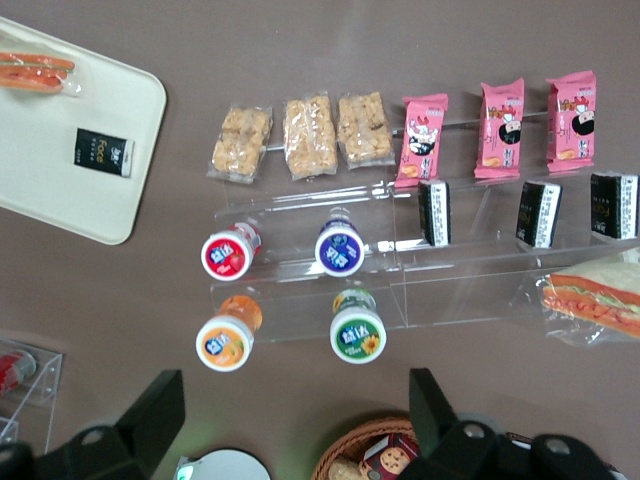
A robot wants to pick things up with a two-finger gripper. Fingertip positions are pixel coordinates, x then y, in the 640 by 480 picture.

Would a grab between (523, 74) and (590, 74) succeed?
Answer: No

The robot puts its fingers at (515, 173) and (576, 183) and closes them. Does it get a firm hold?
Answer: No

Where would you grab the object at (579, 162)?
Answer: [[530, 100], [596, 100]]

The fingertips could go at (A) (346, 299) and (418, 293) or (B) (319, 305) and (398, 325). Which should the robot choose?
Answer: B

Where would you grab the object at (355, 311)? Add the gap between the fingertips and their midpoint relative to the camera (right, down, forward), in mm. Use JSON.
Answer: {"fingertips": [[321, 329], [392, 320]], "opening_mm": 75, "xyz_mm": [34, 89, 408]}

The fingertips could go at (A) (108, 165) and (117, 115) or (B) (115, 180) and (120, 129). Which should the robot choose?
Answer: B

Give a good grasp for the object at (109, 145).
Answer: [[104, 177], [111, 127]]

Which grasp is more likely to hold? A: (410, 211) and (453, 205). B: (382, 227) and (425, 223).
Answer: A

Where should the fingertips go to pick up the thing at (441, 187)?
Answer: [[411, 213], [452, 210]]

